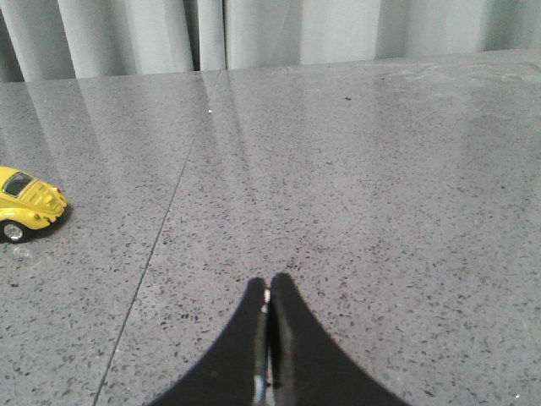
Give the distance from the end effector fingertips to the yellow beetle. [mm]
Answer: 221 mm
